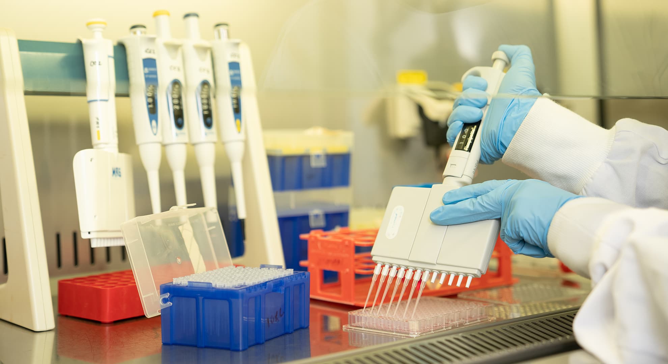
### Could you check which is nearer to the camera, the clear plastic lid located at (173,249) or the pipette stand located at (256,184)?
The clear plastic lid.

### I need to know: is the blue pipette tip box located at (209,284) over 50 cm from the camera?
Yes.

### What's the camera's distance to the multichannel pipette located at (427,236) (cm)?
81.7 cm.

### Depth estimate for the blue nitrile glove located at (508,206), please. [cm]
82.2 cm.

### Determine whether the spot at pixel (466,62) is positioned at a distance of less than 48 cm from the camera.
No.

